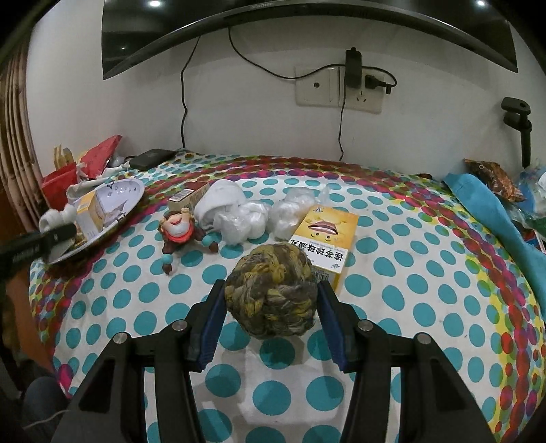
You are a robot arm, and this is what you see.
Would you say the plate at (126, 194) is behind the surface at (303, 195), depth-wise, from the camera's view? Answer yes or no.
Yes.
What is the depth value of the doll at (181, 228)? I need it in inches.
Somewhere near 7.4 inches.
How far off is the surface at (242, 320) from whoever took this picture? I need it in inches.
3.9 inches or so.
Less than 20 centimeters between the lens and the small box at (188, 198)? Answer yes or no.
No.
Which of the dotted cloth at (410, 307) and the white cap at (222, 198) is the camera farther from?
The white cap lies farther out.
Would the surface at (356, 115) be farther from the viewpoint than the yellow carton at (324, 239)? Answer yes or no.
Yes.
